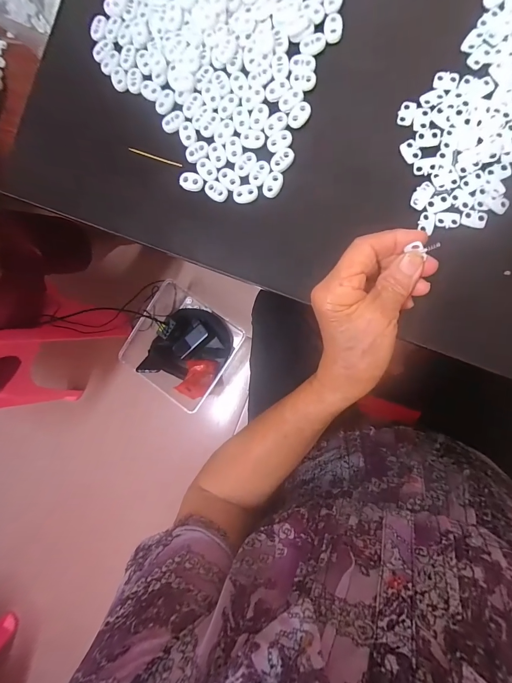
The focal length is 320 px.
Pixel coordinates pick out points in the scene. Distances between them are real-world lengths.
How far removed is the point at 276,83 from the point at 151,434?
1877 mm

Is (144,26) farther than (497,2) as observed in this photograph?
Yes

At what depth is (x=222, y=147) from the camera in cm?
29.2

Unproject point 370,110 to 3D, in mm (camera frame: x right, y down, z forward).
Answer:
(98, -198, 275)

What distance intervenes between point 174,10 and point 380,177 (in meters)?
0.246

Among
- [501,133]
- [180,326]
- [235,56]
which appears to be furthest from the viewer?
[180,326]

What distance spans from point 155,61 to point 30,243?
525 mm

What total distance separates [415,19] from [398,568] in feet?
1.417

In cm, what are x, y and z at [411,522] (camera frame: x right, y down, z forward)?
(12.2, 14.2, 25.1)

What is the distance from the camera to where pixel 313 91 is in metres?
0.281

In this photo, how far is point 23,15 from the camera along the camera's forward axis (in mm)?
585

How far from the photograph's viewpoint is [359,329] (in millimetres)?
216

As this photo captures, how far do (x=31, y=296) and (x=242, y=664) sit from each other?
835 millimetres

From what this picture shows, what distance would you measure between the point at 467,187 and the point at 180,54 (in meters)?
0.279

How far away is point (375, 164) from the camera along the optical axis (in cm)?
27.3

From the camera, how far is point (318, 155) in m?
0.280

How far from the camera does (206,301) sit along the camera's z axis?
1.051 metres

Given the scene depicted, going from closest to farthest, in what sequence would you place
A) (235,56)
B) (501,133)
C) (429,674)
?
(429,674)
(501,133)
(235,56)

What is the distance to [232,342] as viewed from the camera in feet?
3.496

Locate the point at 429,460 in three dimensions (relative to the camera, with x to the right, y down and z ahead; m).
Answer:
(0.183, 0.126, 0.336)

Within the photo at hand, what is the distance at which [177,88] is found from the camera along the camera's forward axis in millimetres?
297

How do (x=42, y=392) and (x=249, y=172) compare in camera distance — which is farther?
(x=42, y=392)

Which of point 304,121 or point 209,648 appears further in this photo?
point 304,121
